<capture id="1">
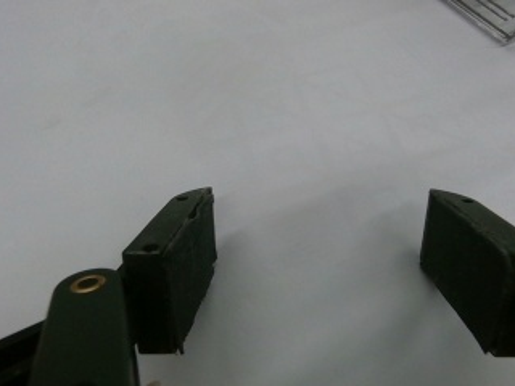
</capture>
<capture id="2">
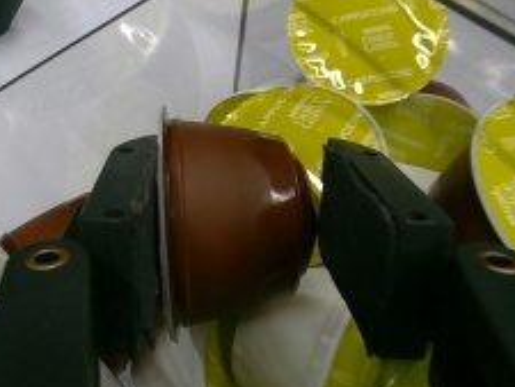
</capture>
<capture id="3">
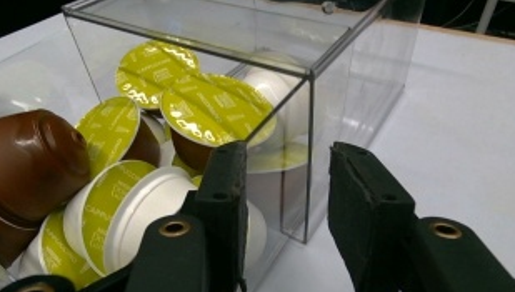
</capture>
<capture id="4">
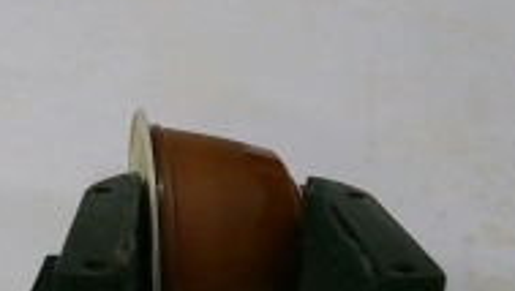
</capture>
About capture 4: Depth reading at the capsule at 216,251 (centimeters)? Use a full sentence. The capsule at 216,251 appears at a camera distance of 9 centimetres.
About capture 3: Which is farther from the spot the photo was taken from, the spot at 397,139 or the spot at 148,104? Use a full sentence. Out of the spot at 397,139 and the spot at 148,104, the one further from the camera is the spot at 397,139.
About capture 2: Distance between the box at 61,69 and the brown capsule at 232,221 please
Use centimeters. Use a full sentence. The segment joining the box at 61,69 and the brown capsule at 232,221 has a length of 18 centimetres.
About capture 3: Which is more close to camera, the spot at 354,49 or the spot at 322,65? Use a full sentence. The spot at 354,49 and the spot at 322,65 differ in depth, and the closer of them is the spot at 322,65.
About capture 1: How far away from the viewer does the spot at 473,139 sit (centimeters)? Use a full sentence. The range from the camera to the spot at 473,139 is 13 centimetres.
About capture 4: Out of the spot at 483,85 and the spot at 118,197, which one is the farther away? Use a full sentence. Of the spot at 483,85 and the spot at 118,197, the one farther from the camera is the spot at 483,85.
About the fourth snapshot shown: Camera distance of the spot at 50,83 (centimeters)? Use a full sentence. The distance from the camera to the spot at 50,83 is 19 centimetres.
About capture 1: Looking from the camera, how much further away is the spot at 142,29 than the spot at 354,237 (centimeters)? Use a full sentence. The spot at 142,29 sits deeper in the scene than the spot at 354,237, by 6 centimetres.
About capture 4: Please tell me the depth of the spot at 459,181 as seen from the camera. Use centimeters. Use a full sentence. From where the picture was taken, the spot at 459,181 is about 17 centimetres away.
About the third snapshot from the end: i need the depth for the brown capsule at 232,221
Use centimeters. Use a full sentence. The distance between the lens and the brown capsule at 232,221 is 9 centimetres.
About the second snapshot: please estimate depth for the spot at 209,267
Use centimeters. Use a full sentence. The spot at 209,267 lies at roughly 9 centimetres from the camera.
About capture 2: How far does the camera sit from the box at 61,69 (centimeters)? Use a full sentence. The box at 61,69 sits 23 centimetres from the camera.
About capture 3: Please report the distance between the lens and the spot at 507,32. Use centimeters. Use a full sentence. The spot at 507,32 has a depth from the camera of 181 centimetres.
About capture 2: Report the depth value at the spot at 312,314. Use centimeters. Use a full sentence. The image puts the spot at 312,314 at a depth of 11 centimetres.
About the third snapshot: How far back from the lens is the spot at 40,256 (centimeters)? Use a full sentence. From where the picture was taken, the spot at 40,256 is about 15 centimetres away.
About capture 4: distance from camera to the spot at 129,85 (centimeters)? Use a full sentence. By my estimate, the spot at 129,85 is 19 centimetres from the camera.
